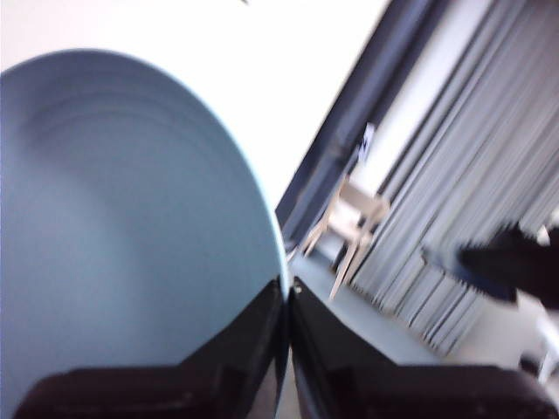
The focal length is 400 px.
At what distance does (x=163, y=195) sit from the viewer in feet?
0.563

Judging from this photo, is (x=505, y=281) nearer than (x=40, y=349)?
No

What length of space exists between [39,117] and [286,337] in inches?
5.50

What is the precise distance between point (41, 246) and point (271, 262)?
0.358ft

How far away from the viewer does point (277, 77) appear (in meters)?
1.152

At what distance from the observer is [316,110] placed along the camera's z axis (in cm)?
147.3

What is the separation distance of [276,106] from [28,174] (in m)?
1.094

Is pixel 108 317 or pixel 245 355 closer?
pixel 245 355

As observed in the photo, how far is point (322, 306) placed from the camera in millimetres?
107

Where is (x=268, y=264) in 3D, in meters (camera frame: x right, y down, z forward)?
(-0.007, 0.021, 0.149)

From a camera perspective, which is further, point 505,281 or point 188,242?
point 505,281

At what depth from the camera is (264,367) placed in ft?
0.303

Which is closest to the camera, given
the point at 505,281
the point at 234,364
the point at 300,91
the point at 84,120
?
the point at 234,364

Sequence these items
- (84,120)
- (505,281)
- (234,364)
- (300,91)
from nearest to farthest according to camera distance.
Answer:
(234,364), (84,120), (505,281), (300,91)

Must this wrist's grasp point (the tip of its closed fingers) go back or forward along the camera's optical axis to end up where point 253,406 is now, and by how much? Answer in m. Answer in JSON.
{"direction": "back", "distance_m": 0.050}

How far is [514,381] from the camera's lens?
0.055 meters

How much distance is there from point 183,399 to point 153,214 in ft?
0.434

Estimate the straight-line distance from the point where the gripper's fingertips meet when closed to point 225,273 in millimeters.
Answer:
39

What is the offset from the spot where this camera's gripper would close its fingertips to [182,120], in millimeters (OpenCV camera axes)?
(-42, -63, 28)

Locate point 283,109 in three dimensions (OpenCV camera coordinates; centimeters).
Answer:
(-0.9, -32.3, 127.0)

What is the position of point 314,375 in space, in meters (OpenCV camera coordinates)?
(0.006, 0.035, 0.084)

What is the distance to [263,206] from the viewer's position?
5.81 inches

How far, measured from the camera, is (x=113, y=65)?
15.7cm

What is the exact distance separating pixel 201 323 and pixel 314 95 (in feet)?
4.365

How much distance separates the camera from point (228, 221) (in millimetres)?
161

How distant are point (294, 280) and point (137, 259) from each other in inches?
3.37

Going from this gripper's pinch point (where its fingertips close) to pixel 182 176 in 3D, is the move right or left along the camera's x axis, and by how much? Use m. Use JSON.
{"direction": "left", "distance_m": 0.044}
